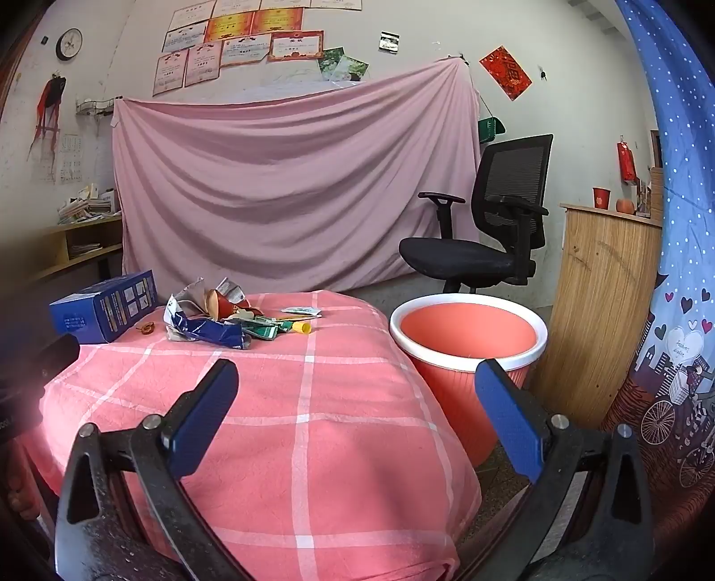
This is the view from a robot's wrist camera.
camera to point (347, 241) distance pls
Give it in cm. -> The distance from the camera to point (347, 241) comes out to 123.2 cm.
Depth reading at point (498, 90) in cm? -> The distance from the camera to point (498, 90) comes out to 115.5 cm.
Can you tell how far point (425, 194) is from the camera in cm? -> The camera is separated from point (425, 194) by 113.7 cm.
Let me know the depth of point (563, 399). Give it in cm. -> The scene depth at point (563, 399) is 67.2 cm.
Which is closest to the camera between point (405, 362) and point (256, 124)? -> Comparing how far point (405, 362) and point (256, 124) are from the camera, the nearer is point (405, 362).
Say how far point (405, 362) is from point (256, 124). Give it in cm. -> The real-world distance between point (405, 362) and point (256, 124) is approximately 118.4 cm.
